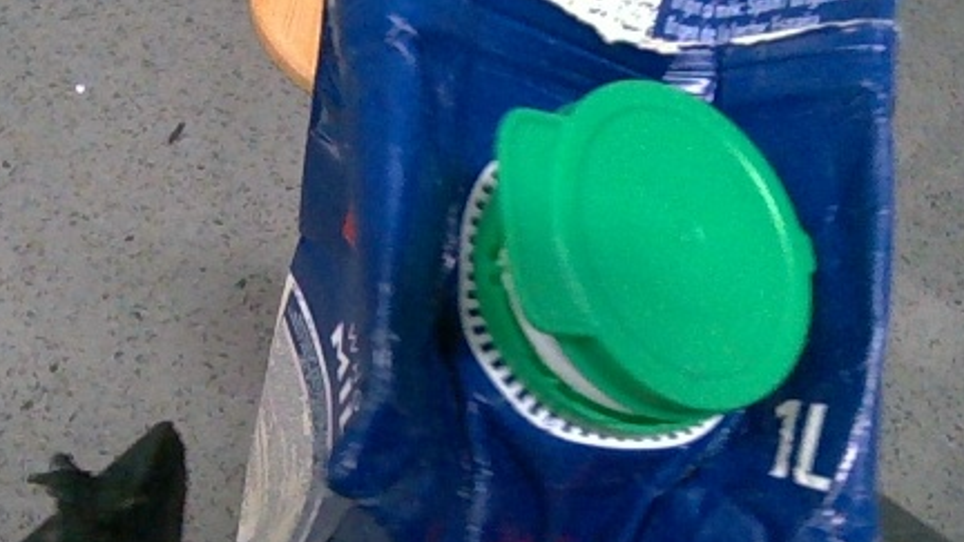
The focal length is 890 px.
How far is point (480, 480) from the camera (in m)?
0.074
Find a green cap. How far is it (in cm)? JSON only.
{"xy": [643, 266], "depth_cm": 7.1}
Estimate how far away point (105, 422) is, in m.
0.263
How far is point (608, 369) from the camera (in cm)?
6.8
